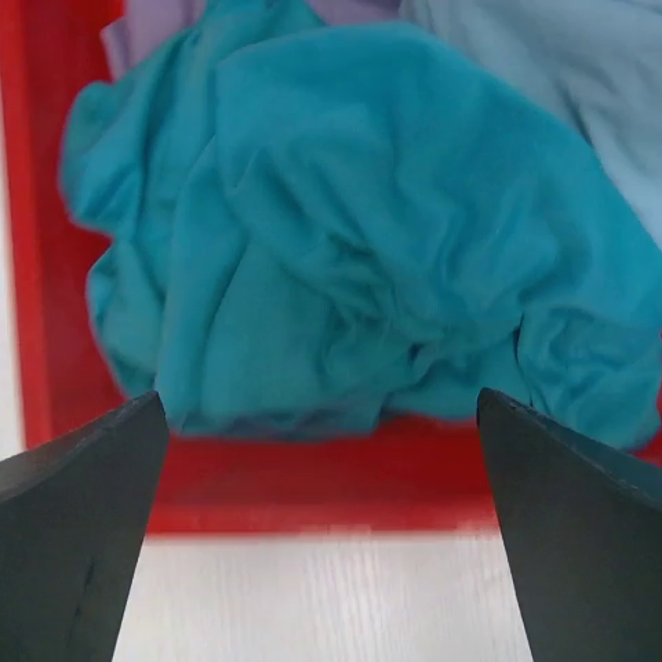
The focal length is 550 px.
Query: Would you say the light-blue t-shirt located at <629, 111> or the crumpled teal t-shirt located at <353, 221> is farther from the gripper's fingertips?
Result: The light-blue t-shirt.
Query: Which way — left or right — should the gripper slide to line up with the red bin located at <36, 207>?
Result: Left.
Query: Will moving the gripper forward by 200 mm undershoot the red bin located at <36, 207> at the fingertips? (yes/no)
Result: No.
